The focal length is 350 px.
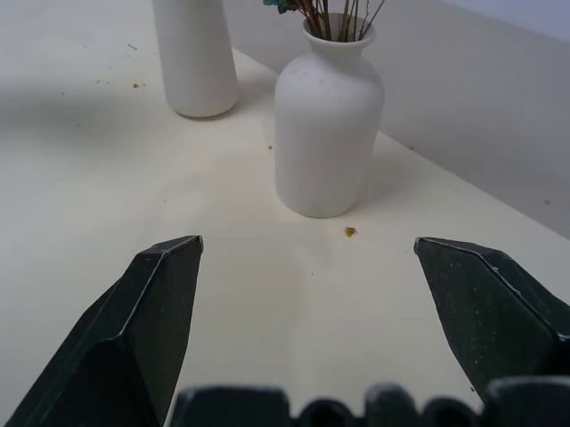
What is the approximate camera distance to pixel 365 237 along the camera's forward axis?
297mm

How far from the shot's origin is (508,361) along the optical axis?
6.6 centimetres

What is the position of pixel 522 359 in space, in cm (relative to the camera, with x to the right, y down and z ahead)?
(4.4, 2.7, 6.3)

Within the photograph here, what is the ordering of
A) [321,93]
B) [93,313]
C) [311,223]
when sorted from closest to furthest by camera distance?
[93,313]
[321,93]
[311,223]

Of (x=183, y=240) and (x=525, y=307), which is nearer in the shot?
(x=525, y=307)

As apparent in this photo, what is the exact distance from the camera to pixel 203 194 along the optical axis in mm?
320

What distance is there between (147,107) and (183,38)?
11.5 cm

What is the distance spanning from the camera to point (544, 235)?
0.309m

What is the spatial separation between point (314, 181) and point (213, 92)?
171 mm

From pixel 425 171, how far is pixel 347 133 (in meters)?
0.156

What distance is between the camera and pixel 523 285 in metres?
0.067

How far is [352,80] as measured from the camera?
22.5 centimetres

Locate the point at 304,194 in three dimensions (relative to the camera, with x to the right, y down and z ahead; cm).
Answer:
(1.9, -1.5, 28.3)

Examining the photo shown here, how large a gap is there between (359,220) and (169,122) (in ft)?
0.776

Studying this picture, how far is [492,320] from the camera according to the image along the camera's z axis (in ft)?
0.232

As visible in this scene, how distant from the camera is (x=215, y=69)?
13.96 inches

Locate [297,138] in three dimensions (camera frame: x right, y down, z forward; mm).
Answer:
(12, -53, 249)

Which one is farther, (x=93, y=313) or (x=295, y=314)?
(x=295, y=314)

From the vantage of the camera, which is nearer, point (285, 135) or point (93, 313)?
point (93, 313)

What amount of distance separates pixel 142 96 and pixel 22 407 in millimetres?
428

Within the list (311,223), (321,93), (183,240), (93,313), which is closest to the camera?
(93,313)

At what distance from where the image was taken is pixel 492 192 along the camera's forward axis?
1.122ft
